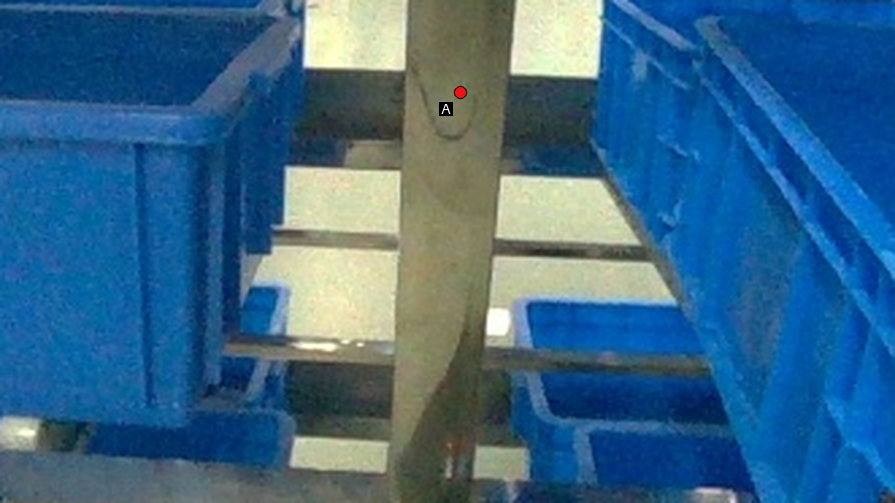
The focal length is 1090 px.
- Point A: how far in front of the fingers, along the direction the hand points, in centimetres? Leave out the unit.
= 29.8
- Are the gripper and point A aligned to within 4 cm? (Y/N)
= N.
